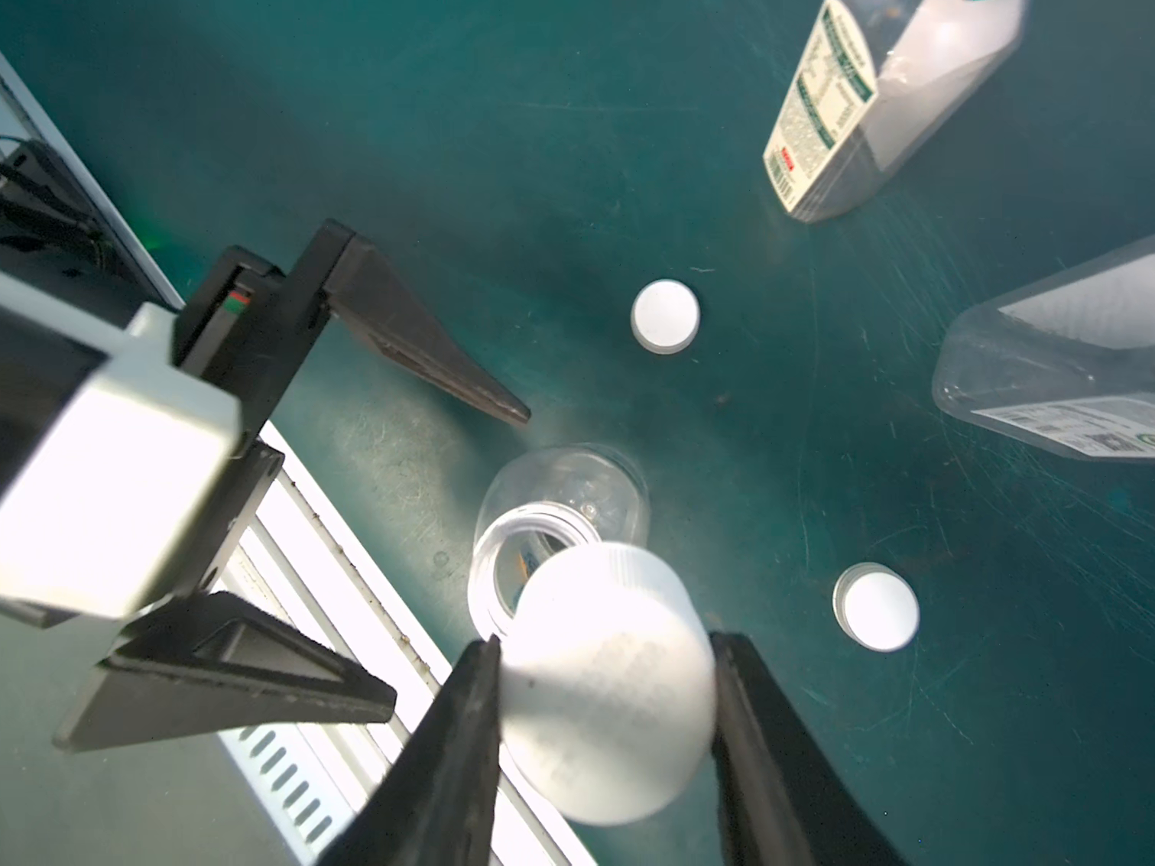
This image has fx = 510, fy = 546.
After img = np.fliplr(img), which side of the round white plastic cap at pixel (605, 647) is the slim bottle at pixel (921, 20) on, left or right?
left
Suppose a person claims the round white plastic cap at pixel (605, 647) is closer to the lens than the slim bottle at pixel (921, 20). Is that person right or wrong?
right
If a curtain were drawn across the photo starting from the left edge, would the slim bottle at pixel (921, 20) be hidden before the centre is?
no
Would the round white plastic cap at pixel (605, 647) need a longer hook than the slim bottle at pixel (921, 20) to pull it in to the camera?
no
